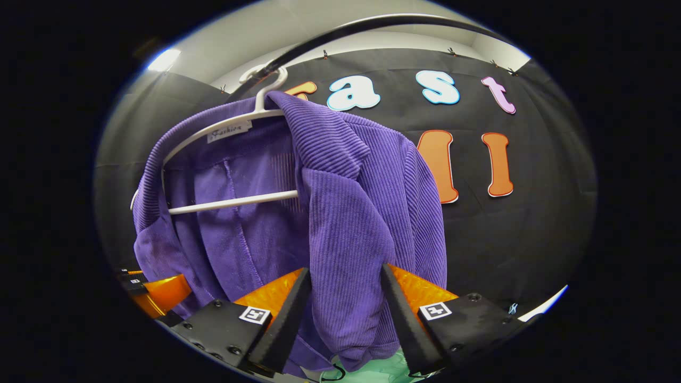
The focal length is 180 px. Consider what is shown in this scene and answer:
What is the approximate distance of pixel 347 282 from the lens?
0.14 metres

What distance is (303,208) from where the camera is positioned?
162 millimetres

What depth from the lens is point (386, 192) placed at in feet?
0.56

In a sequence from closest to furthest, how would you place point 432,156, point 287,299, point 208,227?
point 287,299, point 208,227, point 432,156

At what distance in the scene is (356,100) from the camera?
2.095ft

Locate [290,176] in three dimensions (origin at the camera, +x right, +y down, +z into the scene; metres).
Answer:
(-0.051, -0.021, 0.164)

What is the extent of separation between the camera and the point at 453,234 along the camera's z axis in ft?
1.89

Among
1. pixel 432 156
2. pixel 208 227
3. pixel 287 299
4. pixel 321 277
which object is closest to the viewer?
pixel 287 299

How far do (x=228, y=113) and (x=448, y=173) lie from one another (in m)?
0.68

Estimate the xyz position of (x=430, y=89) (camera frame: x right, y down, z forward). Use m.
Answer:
(0.403, -0.548, 0.555)

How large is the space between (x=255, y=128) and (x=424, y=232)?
240 mm

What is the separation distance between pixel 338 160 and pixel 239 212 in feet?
0.41

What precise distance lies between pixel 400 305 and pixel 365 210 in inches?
3.73

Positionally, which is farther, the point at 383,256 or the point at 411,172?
the point at 411,172

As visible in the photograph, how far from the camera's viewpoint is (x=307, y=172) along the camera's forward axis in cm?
14.0

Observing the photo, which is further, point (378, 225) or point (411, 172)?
point (411, 172)

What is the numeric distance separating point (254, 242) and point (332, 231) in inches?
3.93

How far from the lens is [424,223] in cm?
18.8

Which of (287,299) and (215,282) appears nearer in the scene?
(287,299)

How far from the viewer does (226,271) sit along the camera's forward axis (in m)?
0.17

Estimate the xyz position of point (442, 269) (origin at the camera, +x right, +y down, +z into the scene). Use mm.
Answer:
(138, 113, 183)

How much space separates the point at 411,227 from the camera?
6.97 inches

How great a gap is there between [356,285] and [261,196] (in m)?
0.13
